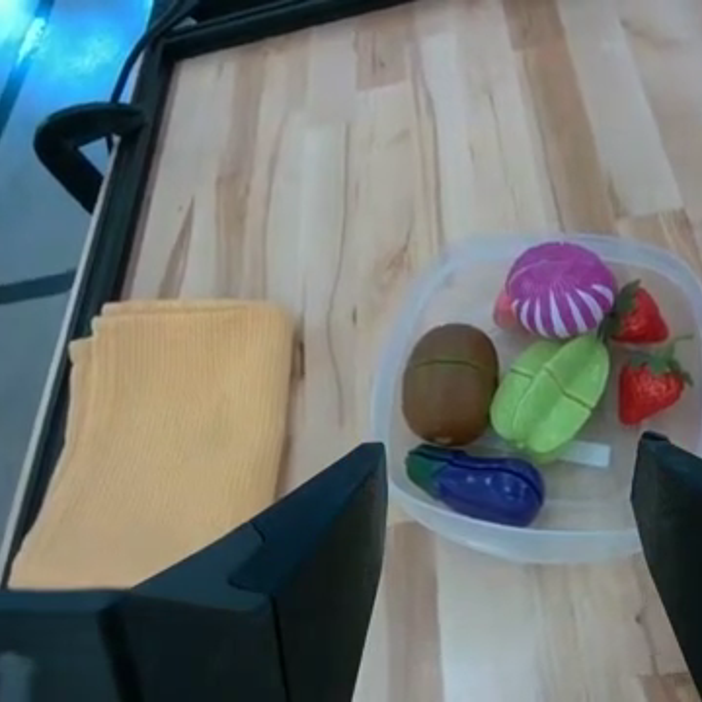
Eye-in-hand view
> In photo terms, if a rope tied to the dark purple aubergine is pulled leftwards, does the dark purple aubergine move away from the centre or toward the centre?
Toward the centre
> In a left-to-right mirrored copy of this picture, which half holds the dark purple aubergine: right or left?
Left
